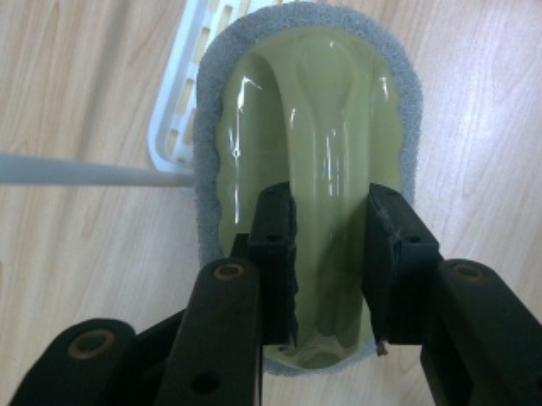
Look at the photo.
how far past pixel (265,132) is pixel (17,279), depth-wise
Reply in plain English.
14.8 cm behind.
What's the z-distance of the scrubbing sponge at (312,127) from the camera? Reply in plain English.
Maybe 9.5 cm.
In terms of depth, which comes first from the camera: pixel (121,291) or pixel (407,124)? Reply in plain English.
Closer: pixel (407,124)
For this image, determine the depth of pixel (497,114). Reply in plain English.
21.2 cm.
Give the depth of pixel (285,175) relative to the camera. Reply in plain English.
Its depth is about 11.3 cm.
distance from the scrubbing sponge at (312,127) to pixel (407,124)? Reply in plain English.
Looks like 5.2 cm.
